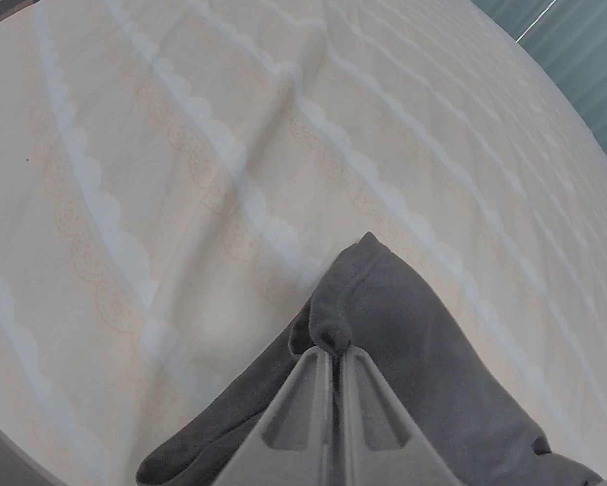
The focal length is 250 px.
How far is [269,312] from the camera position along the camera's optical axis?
12.6 centimetres

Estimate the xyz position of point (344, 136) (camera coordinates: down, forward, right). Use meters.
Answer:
(-0.077, 0.172, 0.029)

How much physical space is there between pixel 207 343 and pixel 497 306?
0.655 ft

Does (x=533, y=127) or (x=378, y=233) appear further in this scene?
(x=533, y=127)

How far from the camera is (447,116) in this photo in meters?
0.216

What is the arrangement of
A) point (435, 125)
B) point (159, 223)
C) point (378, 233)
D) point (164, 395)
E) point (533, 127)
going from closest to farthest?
1. point (164, 395)
2. point (159, 223)
3. point (378, 233)
4. point (435, 125)
5. point (533, 127)

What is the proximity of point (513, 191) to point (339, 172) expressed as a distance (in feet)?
0.668

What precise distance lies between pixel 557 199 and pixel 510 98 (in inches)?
7.67

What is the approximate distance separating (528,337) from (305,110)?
0.262 meters

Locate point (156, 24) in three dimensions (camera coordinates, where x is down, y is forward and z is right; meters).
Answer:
(-0.194, 0.168, -0.143)

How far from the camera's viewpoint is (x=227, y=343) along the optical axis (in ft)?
0.383

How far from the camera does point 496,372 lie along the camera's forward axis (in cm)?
14.5

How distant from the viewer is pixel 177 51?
16.3 centimetres

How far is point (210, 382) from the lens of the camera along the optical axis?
0.109 metres

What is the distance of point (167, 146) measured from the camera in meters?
0.138

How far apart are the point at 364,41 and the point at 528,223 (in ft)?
0.892

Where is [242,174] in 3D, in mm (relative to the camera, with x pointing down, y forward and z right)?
(-37, 137, -34)

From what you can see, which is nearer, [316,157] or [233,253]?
[233,253]

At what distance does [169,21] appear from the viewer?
0.568ft

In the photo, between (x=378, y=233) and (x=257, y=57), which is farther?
(x=257, y=57)

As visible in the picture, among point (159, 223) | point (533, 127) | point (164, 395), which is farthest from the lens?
point (533, 127)

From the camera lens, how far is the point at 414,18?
0.305 m

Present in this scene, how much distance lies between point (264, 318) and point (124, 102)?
0.165 meters
